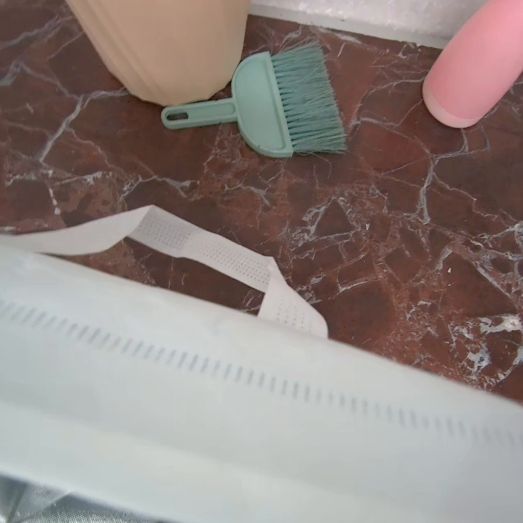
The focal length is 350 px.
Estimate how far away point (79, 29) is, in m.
0.387
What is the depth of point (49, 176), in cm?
35.1
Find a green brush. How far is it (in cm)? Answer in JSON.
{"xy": [283, 109], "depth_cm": 38.8}
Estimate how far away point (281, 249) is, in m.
0.367
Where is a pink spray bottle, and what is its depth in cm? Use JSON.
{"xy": [484, 58], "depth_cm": 35.0}
